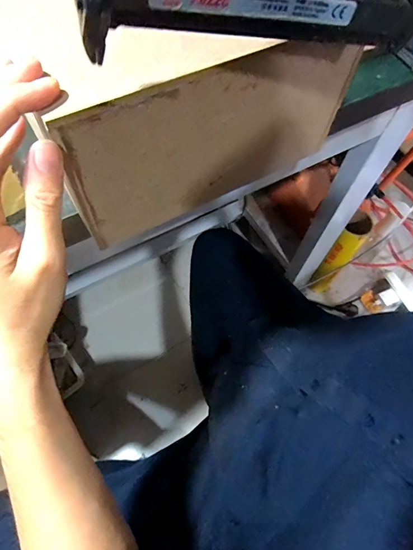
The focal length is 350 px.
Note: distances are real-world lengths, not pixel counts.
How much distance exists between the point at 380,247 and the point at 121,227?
109.4 centimetres

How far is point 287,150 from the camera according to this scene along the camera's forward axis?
0.992 feet

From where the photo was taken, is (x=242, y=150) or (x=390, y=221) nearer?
(x=242, y=150)

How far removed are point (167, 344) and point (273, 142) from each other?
809 mm

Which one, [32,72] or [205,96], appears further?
[205,96]

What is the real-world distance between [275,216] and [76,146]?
0.85 m

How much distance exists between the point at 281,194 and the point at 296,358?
0.61 meters

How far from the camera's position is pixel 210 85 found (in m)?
0.20

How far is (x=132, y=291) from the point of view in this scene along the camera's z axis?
1023 millimetres

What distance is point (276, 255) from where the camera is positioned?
0.99 metres

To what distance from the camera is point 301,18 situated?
161 millimetres

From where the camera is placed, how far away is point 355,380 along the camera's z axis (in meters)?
0.37

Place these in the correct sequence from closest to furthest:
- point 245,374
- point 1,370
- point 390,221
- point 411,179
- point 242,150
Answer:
1. point 1,370
2. point 242,150
3. point 245,374
4. point 390,221
5. point 411,179

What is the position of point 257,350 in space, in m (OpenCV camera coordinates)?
(0.077, 0.114, 0.535)

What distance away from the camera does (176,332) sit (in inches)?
40.41

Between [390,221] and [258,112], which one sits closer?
[258,112]

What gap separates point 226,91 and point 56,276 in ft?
0.49

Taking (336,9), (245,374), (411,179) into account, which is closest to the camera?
(336,9)

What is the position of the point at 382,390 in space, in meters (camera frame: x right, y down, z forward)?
(0.170, 0.112, 0.340)

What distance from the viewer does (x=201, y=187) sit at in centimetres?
28.2

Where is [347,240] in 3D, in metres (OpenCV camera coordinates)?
(0.343, -0.084, 0.856)

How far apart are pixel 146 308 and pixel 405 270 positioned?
0.81m

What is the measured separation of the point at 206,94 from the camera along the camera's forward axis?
0.21 meters
